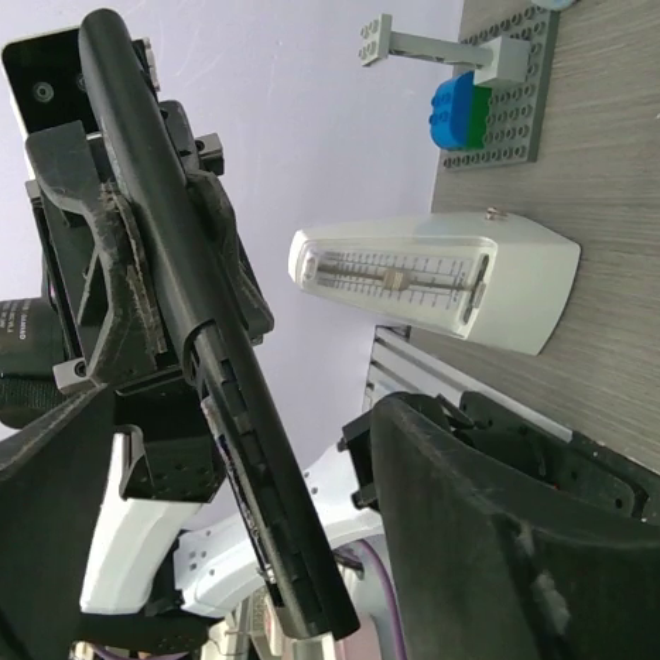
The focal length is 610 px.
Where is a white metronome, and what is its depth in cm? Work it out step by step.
Pixel: (467, 274)
Edge pixels: (302, 230), (567, 296)
Span in pixels = sqrt((567 - 302)**2 + (296 - 230)**2) = 273 px
Real span ~ 20.2 cm
Depth = focal length * real span / span in pixels = 610 * 20.2 / 273 = 45.1 cm
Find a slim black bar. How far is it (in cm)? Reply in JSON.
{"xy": [192, 283], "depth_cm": 12.4}
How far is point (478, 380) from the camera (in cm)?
55.9
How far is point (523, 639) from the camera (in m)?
0.067
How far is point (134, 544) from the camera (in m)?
0.414
